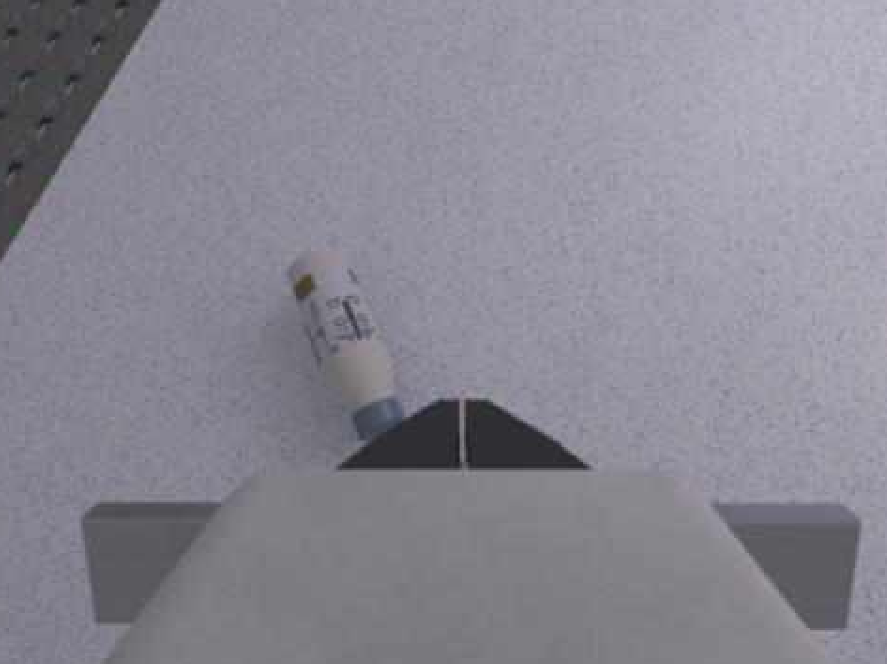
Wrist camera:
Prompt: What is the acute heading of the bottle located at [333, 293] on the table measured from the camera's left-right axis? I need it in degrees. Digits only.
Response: 65

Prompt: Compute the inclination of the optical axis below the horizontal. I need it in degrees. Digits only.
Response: 69

